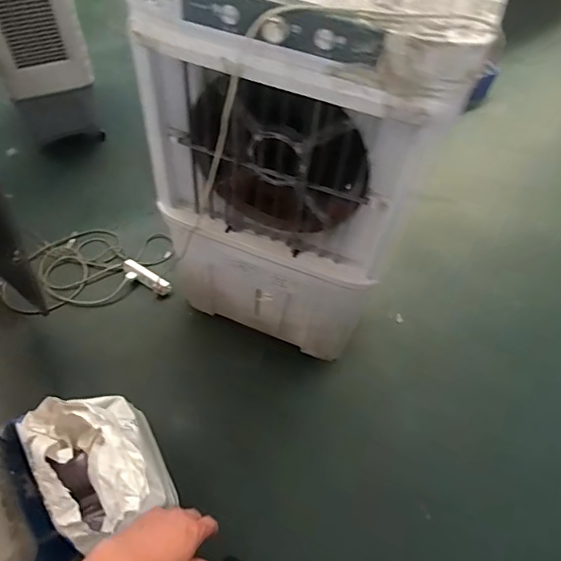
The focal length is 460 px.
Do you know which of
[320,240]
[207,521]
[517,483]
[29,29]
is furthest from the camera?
[29,29]

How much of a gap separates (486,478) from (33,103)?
238.6 cm

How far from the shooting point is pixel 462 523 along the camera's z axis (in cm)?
170.7

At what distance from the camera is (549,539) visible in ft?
4.862

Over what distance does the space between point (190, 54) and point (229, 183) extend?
351mm

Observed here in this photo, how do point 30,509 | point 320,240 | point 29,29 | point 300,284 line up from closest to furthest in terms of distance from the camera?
point 30,509, point 320,240, point 300,284, point 29,29

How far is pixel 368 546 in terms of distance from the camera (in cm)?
184.7

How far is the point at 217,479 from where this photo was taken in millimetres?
1843

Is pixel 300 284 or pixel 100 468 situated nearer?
pixel 100 468

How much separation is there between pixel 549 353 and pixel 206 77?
4.976 ft

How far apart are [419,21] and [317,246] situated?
60.4 cm

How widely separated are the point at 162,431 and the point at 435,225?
1455 millimetres

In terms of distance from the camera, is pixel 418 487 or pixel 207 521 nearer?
pixel 207 521

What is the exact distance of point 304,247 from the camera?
128.2 centimetres

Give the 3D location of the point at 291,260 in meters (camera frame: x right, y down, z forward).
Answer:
(0.027, -0.057, 1.329)

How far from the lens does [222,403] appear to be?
1859mm

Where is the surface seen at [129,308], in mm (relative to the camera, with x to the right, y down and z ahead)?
(-615, 115, 1839)

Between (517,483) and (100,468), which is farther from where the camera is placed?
(517,483)

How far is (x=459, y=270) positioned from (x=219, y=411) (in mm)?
1166

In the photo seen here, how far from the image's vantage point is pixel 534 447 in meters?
1.649

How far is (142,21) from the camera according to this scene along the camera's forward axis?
908 mm

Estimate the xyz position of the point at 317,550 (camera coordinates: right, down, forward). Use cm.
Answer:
(14.5, 108.4, 186.8)

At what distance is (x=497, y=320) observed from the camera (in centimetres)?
186.5
